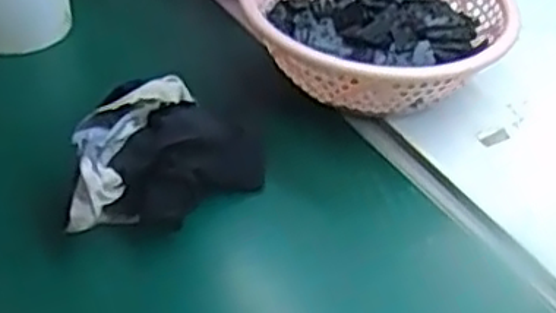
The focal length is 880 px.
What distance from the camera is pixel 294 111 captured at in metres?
0.656

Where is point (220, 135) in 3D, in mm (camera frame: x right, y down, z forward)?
(-38, -14, 582)

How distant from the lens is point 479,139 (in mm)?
638

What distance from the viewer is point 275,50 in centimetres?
62.5

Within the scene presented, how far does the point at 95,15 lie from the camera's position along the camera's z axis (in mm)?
791

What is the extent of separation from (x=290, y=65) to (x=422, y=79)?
9.5cm

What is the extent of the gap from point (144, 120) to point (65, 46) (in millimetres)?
206

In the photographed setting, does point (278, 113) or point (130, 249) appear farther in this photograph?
point (130, 249)

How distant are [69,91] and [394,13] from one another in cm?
28.9

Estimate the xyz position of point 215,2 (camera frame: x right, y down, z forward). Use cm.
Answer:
(-5.4, -13.5, 77.3)

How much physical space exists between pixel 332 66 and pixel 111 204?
16.7 cm

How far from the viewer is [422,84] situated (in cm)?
58.9

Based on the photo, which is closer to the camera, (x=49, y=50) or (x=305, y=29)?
(x=305, y=29)

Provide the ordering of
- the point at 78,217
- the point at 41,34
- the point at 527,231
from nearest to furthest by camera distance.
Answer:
the point at 78,217, the point at 527,231, the point at 41,34

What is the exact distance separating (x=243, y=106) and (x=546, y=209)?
240mm

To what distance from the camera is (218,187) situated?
57.0cm

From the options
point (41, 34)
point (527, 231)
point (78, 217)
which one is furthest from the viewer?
point (41, 34)

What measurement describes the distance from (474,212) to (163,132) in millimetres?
228

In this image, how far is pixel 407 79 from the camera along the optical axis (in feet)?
1.904

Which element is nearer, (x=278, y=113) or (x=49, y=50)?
(x=278, y=113)

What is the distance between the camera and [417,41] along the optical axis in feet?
2.147

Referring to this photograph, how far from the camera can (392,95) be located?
23.38 inches

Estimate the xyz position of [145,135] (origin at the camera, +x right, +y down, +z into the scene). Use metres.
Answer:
(-0.086, -0.014, 0.579)
